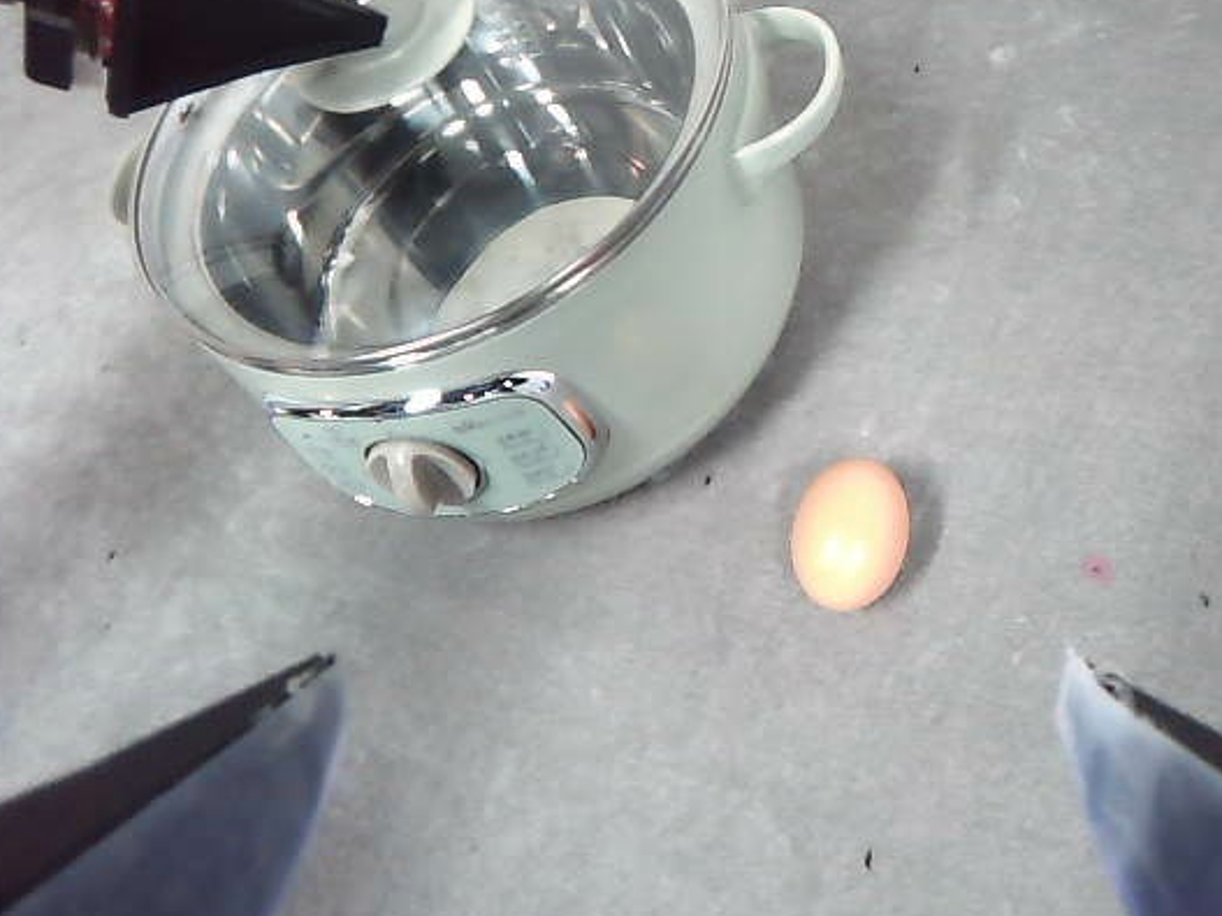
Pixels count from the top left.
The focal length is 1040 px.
<question>I'm curious, which is larger in real life, the egg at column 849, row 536 or the knob?
1. the knob 2. the egg</question>
<answer>2</answer>
<question>Where is the lid vertically in the frame compared to the knob, up or down?
1. up 2. down</question>
<answer>1</answer>
<question>I need the egg at the knob. Do I move it left or right in the picture?
1. left 2. right</question>
<answer>1</answer>
